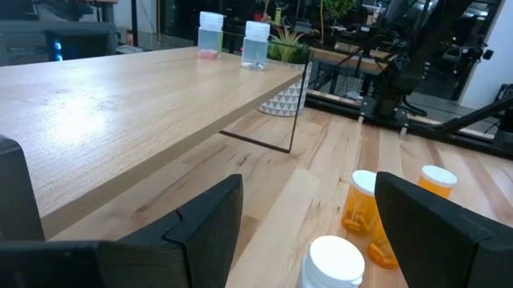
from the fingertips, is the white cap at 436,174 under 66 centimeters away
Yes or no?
Yes.
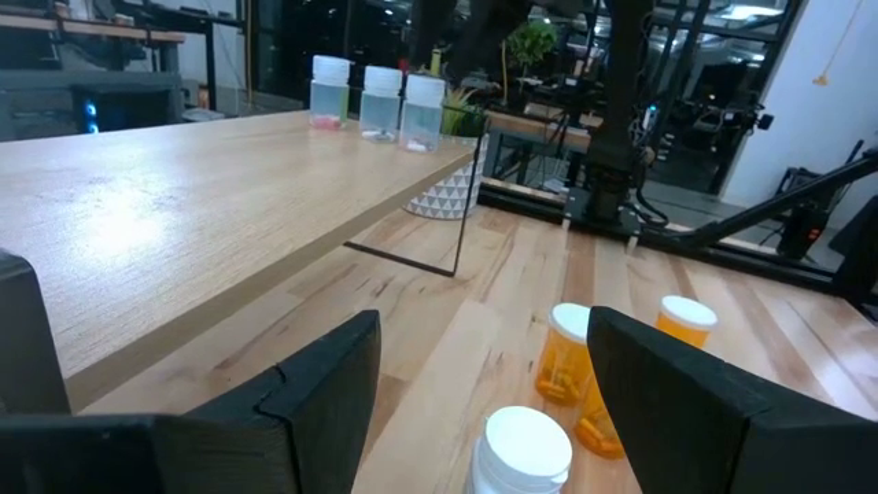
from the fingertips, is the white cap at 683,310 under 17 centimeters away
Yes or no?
No.
